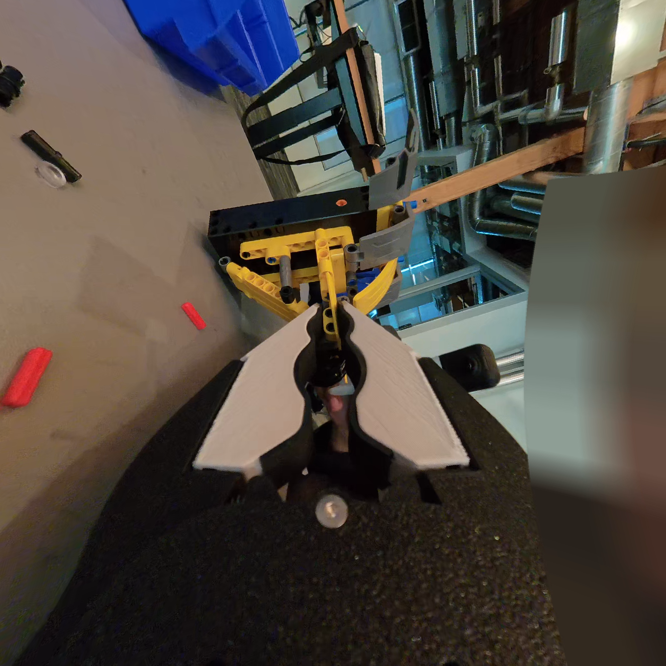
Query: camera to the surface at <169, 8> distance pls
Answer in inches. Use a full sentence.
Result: Along the camera's viewing axis, the surface at <169, 8> is 7.1 in out.
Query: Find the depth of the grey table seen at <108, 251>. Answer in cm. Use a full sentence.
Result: The grey table seen at <108, 251> appears at a camera distance of 11.2 cm.
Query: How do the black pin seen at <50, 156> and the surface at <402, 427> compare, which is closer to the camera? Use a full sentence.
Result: From the camera's viewpoint, the closer of the black pin seen at <50, 156> and the surface at <402, 427> is the surface at <402, 427>.
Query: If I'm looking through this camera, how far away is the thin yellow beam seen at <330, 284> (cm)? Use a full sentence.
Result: From where the picture was taken, the thin yellow beam seen at <330, 284> is about 14.1 cm away.
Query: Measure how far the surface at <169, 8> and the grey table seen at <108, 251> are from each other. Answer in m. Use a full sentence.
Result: The direct distance between the surface at <169, 8> and the grey table seen at <108, 251> works out to 0.191 m.
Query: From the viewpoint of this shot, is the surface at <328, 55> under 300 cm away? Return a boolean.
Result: true
